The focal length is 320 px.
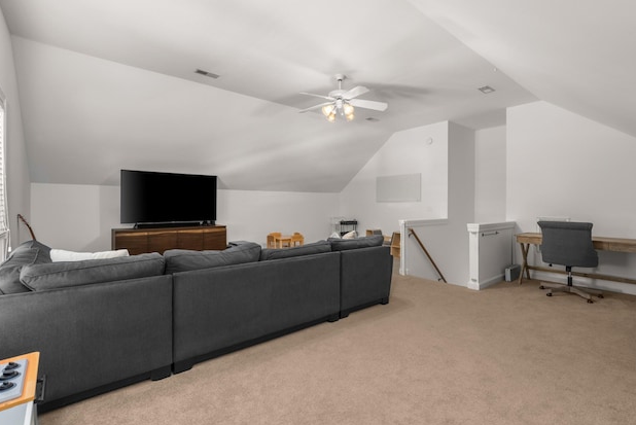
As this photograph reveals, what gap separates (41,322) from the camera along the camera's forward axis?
5.64 ft

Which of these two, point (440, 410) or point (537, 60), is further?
point (537, 60)

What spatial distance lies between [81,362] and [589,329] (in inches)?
158

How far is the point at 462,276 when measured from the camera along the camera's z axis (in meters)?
6.65

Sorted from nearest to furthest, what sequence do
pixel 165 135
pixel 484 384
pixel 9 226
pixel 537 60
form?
pixel 484 384, pixel 537 60, pixel 9 226, pixel 165 135

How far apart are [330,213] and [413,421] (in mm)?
7103

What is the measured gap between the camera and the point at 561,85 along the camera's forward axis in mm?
3127

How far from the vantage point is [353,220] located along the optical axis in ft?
27.2

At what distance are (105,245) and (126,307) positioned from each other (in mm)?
4419

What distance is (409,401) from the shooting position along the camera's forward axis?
189 centimetres

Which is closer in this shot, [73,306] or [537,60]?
[73,306]

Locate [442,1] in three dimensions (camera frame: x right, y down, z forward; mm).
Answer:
(815, -1388, 2130)

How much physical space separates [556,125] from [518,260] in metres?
2.17

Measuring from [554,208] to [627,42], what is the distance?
3869mm

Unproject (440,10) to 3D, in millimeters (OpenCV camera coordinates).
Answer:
(882, -1448, 2324)

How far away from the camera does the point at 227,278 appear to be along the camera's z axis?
239 centimetres

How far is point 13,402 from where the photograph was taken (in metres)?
1.01

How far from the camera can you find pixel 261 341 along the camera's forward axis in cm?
263

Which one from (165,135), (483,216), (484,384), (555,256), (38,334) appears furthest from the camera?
(483,216)

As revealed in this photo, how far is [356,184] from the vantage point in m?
8.34

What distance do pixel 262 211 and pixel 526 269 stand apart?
17.2ft

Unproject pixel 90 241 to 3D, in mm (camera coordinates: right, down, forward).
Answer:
(-3869, 490, 5460)

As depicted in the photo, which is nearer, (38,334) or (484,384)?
(38,334)
